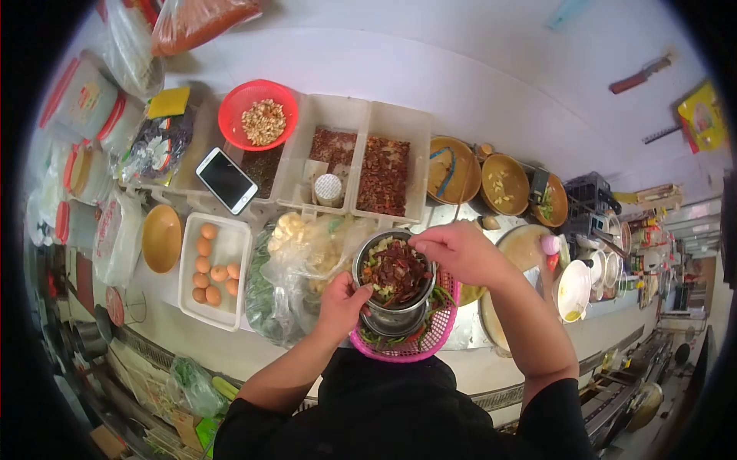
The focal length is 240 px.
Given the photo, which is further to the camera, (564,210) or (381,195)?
(564,210)

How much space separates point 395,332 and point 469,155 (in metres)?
0.496

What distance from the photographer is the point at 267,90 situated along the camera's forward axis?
429 millimetres

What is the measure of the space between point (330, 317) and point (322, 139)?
0.471 meters

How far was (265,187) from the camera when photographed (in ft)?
1.660

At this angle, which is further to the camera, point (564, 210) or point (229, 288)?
point (564, 210)

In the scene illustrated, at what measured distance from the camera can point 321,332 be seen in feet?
1.099

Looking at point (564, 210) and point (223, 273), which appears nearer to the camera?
point (223, 273)

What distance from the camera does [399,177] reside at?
24.79 inches

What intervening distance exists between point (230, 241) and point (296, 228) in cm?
24.5

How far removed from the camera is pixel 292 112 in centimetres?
45.4

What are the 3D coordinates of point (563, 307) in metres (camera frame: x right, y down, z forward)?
(0.692, 0.300, 0.658)

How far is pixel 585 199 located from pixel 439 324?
2.129 feet

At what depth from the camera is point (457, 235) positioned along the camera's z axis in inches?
11.24

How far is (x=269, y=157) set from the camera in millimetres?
518

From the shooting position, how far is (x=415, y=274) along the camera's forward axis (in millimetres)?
417

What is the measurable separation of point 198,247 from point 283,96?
443mm

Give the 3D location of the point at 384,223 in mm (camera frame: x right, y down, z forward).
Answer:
(7, -9, 470)

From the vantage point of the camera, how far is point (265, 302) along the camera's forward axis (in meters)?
0.417

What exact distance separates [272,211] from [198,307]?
340mm

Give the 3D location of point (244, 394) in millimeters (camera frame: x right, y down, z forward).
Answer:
(-235, 286, 279)
